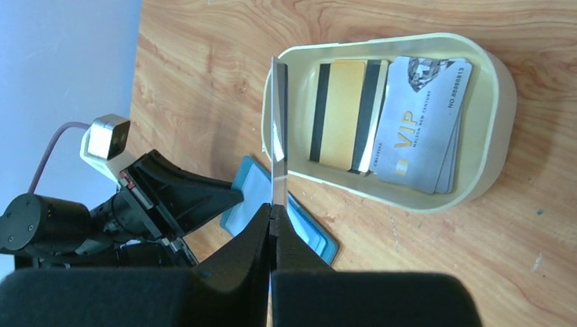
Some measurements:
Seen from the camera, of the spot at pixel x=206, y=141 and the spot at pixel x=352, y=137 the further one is the spot at pixel x=206, y=141.
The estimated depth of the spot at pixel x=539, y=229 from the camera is 18.7 cm.
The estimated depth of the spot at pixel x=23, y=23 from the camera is 59.8 cm.
